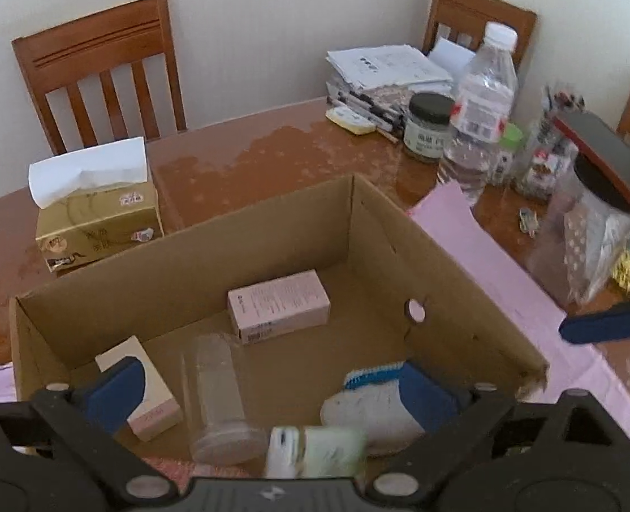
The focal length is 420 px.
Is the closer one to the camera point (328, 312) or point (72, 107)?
point (328, 312)

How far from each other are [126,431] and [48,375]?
0.076m

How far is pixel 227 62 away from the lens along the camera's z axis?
1.055 m

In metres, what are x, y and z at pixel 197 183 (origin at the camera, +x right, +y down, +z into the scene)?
(-0.145, -0.091, 0.505)

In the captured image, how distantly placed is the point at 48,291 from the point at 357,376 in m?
0.233

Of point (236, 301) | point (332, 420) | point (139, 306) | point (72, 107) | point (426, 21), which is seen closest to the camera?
point (332, 420)

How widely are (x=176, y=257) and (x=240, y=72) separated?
95.5 centimetres

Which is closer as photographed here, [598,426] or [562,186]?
[598,426]

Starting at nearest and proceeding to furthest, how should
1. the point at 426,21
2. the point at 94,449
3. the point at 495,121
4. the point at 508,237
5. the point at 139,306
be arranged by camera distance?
the point at 94,449 < the point at 139,306 < the point at 495,121 < the point at 508,237 < the point at 426,21

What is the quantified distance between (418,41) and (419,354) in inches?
52.39

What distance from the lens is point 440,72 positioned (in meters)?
1.058

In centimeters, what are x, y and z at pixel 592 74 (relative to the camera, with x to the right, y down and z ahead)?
(72.7, -46.0, 83.6)

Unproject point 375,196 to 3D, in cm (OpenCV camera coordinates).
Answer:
(4.8, -4.6, 32.8)

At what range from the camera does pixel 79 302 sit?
0.273 meters

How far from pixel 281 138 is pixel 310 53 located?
29.12 inches

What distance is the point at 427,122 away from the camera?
20.01 inches

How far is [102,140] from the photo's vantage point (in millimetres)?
954

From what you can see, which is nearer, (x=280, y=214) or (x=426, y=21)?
(x=280, y=214)

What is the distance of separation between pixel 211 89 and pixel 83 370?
0.960 m

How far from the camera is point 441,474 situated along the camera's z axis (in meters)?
0.063

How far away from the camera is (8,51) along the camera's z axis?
27.67 inches

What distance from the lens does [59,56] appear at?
0.754 metres

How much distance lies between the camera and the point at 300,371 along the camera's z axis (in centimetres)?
33.3
